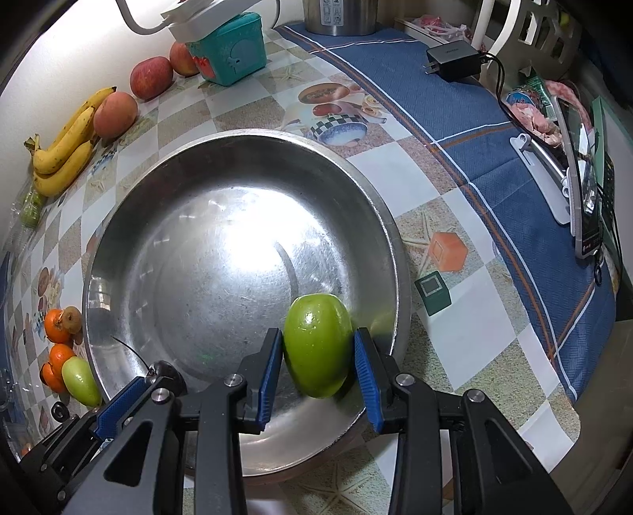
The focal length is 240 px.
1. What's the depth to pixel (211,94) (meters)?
0.214
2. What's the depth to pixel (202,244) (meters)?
0.164
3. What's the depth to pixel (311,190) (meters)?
0.156
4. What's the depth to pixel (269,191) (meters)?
0.167
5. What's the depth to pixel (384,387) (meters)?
0.074
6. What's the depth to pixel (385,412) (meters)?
0.066
